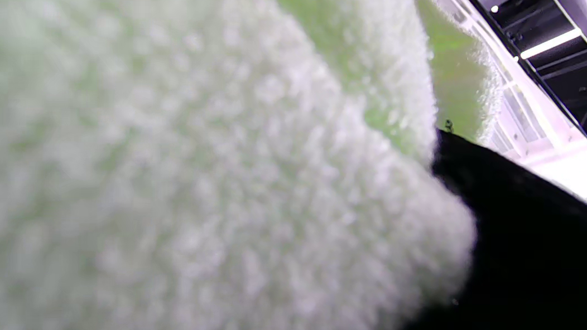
What's the camera depth reading for the surface at (559, 87) in meters? Answer in a sentence.
The z-distance from the camera to the surface at (559, 87) is 3.85 m.

which is nearer, the surface at (557, 68) or the surface at (488, 45)
Answer in a sentence.
Of the surface at (557, 68) and the surface at (488, 45), the one in front from the camera's view is the surface at (488, 45).

Tell me the distance between the camera and the surface at (553, 28). Report lengths in meters. Answer in a sentence.
The camera is separated from the surface at (553, 28) by 4.38 m.

